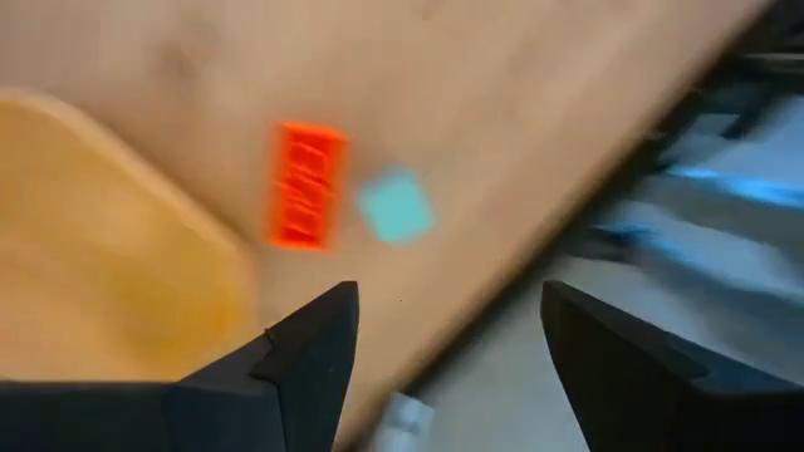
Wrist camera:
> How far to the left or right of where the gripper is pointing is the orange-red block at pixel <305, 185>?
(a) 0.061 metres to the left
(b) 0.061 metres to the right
(a)
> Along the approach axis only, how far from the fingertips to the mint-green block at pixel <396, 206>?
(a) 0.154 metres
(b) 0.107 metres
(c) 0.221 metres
(b)
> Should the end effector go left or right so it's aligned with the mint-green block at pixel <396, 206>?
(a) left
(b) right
(a)
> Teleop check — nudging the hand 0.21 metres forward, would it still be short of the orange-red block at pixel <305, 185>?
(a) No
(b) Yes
(a)
